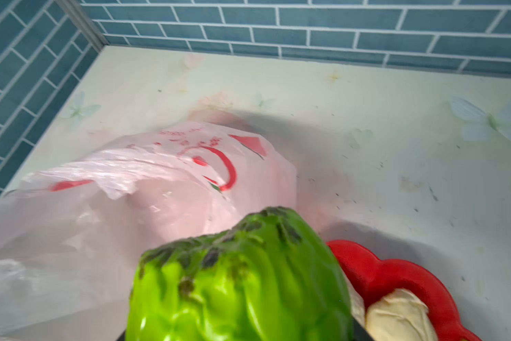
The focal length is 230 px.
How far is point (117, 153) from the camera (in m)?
0.217
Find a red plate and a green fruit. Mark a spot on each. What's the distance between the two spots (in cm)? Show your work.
Red plate: pixel (376, 277), depth ≈ 28.9 cm
Green fruit: pixel (241, 300), depth ≈ 5.9 cm
Offset across the image ≈ 19.8 cm
Depth offset = 28.9 - 5.9 = 23.0 cm
Total distance = √(offset across the image² + depth offset²) = √(19.8² + 23.0²) = 30.3 cm
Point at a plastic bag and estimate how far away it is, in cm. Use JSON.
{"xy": [20, 268], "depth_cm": 23.7}
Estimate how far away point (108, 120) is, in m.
0.592
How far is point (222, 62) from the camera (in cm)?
58.8
